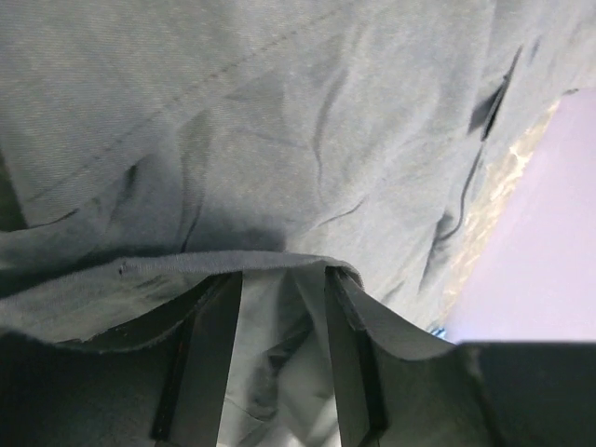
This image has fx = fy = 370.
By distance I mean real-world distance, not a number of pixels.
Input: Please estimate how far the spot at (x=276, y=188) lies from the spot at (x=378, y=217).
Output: 13.1 centimeters
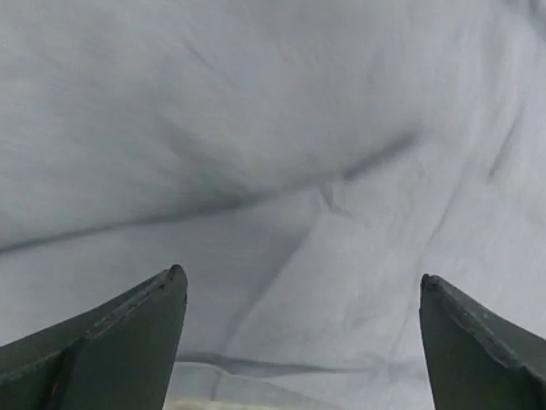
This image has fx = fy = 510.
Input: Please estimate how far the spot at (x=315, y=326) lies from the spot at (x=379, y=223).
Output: 7.0 centimeters
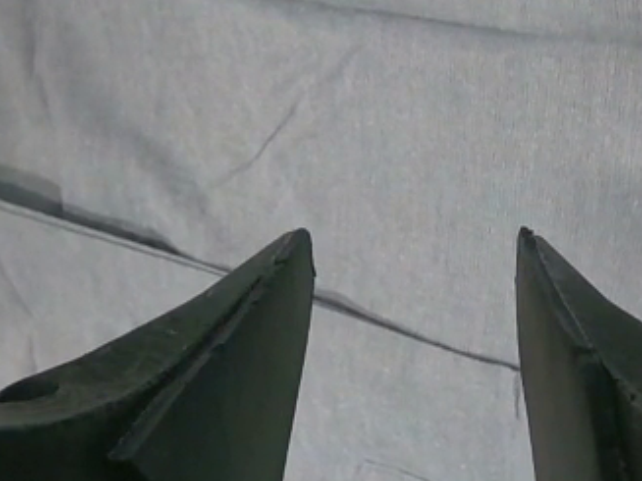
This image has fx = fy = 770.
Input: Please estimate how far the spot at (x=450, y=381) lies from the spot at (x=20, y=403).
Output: 21.4 centimeters
